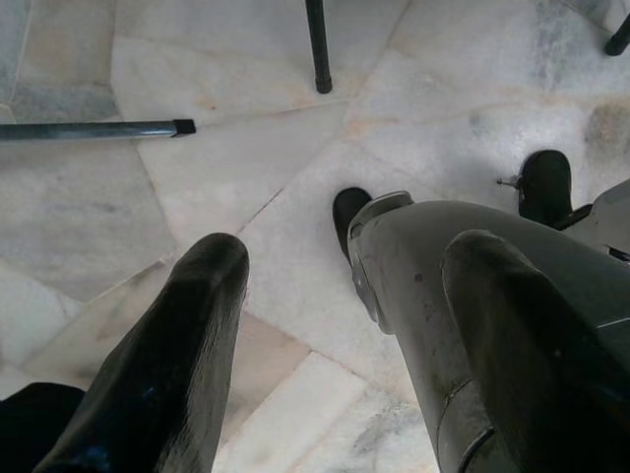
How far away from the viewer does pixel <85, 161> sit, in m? In camera coordinates, pixel <85, 161> has a depth of 0.591 m.
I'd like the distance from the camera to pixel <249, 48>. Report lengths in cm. The distance between the lens and pixel <249, 48> is 56.2 cm.
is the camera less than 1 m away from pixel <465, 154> yes
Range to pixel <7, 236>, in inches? The camera is separated from pixel <7, 236> by 23.7 in.
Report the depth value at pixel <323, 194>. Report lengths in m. The camera sees pixel <323, 194> at a depth of 0.589 m.
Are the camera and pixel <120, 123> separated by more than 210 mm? yes
